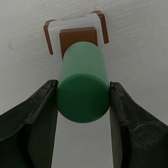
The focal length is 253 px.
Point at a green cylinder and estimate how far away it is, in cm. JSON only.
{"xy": [81, 79], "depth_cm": 13.1}
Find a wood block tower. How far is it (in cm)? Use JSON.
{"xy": [77, 34], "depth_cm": 20.0}
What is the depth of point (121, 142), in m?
0.085
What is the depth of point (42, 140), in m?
0.102
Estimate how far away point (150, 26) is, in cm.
27.9
